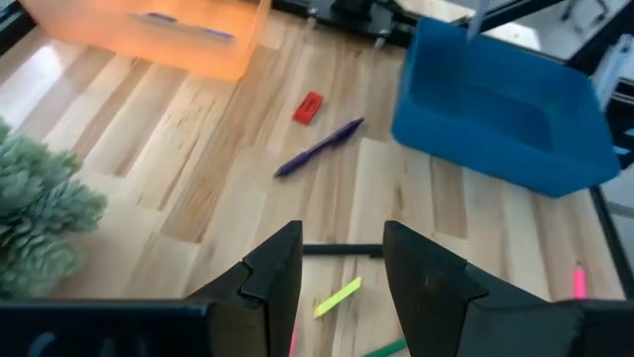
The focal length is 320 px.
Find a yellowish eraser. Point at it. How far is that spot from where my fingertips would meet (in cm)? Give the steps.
Where the fingertips would meet: pixel (349, 237), depth ~ 11.0 cm
Yellowish eraser: pixel (351, 288), depth ~ 27.8 cm
Ahead = object depth - fingertip depth = 27.8 - 11.0 = 16.8 cm
Right of the fingertips ~ 1.8 cm
Down from the fingertips ~ 7.3 cm
Straight-line distance = sqrt(ahead**2 + right**2 + down**2) = sqrt(16.8**2 + 1.8**2 + 7.3**2) = 18.4 cm
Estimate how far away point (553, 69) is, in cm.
45.5
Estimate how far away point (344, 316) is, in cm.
28.4
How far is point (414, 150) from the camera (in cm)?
40.1
